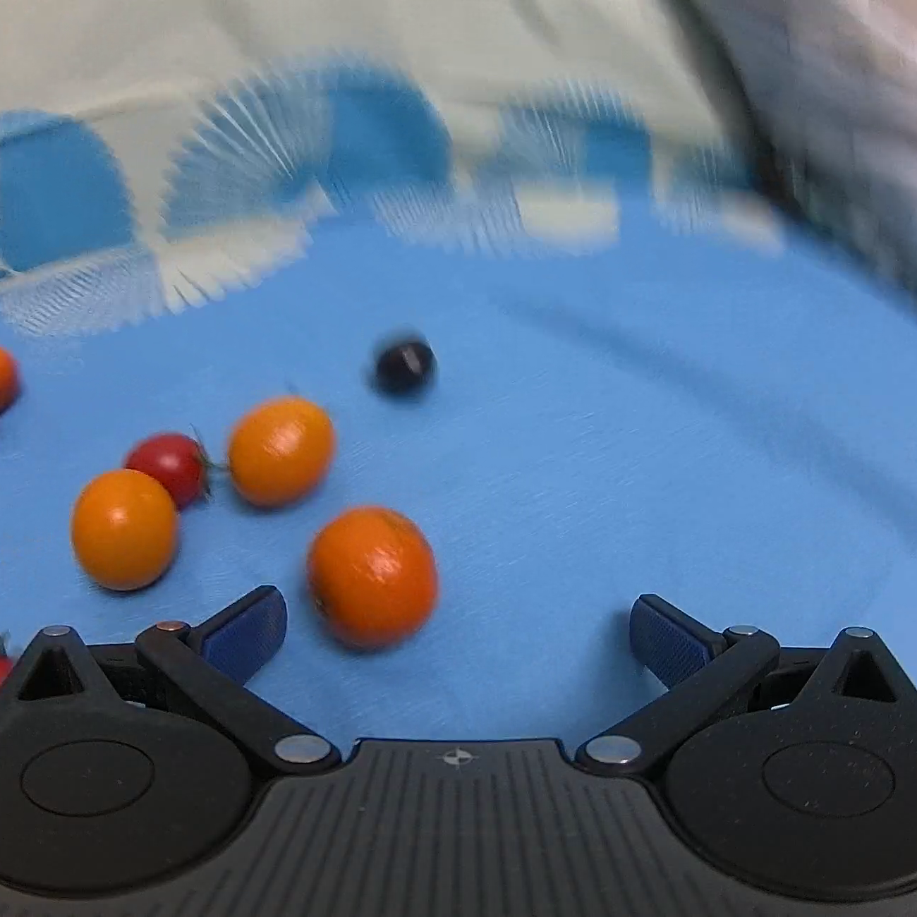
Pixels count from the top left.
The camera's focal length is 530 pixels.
### Planning a pinch grasp: is the orange located at x=372, y=565 narrower than the 0.6 inches finger gap?
No.

